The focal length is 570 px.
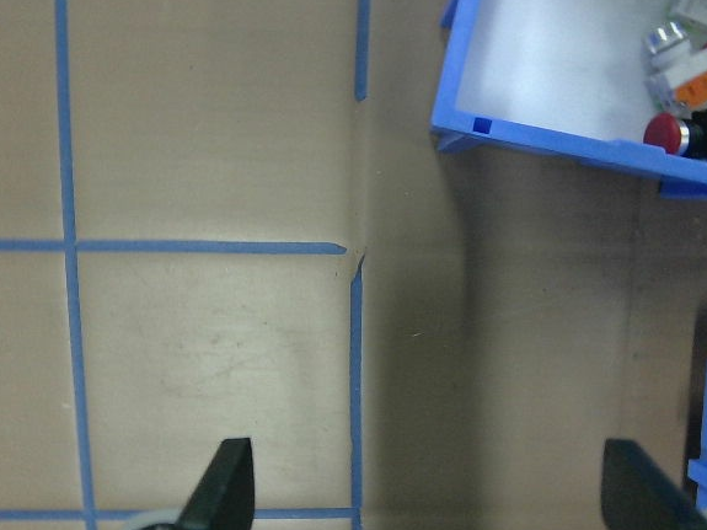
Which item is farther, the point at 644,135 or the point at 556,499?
the point at 556,499

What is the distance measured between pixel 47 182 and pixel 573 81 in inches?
17.46

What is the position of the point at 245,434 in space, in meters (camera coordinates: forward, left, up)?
(0.508, 0.096, -0.151)

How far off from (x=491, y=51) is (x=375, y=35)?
0.311ft

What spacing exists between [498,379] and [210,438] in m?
0.261

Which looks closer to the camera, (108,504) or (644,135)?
(644,135)

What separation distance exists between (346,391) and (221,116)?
0.844 feet

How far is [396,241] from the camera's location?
0.485m

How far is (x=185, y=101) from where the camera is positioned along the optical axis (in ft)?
1.551

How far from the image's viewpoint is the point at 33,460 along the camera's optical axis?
0.514 m

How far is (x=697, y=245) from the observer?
1.576 feet

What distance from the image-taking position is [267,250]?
0.487 metres

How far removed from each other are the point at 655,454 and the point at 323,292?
13.09 inches

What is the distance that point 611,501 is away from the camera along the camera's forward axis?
0.132 meters

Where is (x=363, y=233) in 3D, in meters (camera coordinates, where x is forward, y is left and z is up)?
(0.484, -0.008, 0.027)

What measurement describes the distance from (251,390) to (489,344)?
21.3 cm

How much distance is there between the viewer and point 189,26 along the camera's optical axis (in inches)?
18.30

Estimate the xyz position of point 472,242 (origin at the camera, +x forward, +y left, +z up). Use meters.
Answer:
(0.484, -0.102, 0.019)

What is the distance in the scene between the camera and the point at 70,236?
488 millimetres

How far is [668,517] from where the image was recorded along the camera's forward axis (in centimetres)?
10.5
